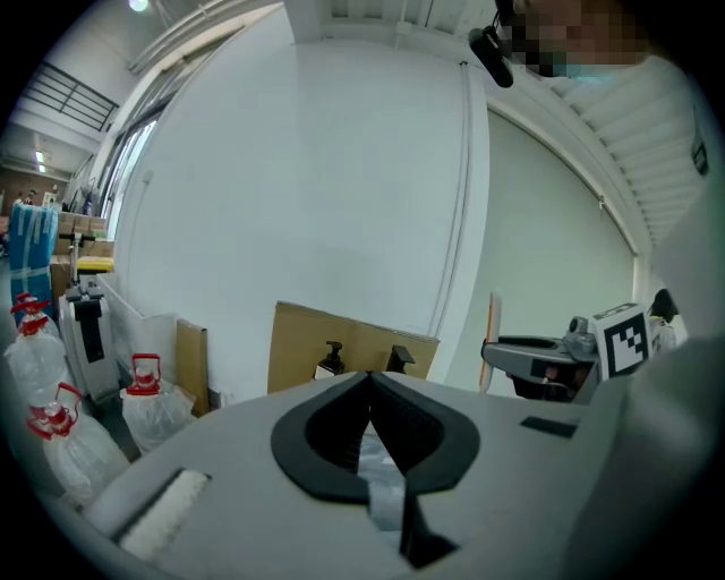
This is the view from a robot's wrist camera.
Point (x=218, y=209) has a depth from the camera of 562 mm.
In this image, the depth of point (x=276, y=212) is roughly 571 mm.
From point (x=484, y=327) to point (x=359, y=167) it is 911 mm.
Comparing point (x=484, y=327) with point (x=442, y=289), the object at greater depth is point (x=484, y=327).
